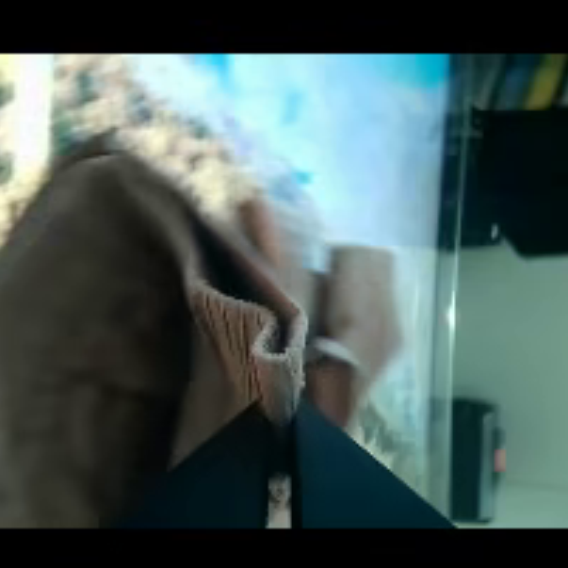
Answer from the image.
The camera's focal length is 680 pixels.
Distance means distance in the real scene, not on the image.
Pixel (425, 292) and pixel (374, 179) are 248 mm apart.
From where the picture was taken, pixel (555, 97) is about 1044 mm away.
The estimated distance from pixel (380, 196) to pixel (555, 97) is 497 mm.
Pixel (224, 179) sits 414 mm from the camera.
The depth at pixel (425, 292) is 884 mm.
